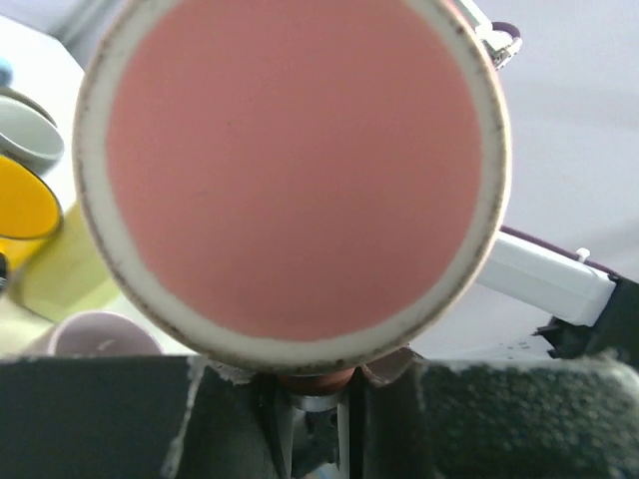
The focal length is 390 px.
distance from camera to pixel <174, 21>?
~6.4 centimetres
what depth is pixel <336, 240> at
~6.3 centimetres
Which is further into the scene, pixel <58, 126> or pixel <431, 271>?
pixel <58, 126>
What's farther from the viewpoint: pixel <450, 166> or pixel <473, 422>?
pixel <450, 166>
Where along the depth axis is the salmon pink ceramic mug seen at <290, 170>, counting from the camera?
~6.4 centimetres
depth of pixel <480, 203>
~6.2 centimetres
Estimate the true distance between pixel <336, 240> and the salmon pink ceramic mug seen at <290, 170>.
~1.4 centimetres
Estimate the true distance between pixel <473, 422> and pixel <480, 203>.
~4.0 centimetres
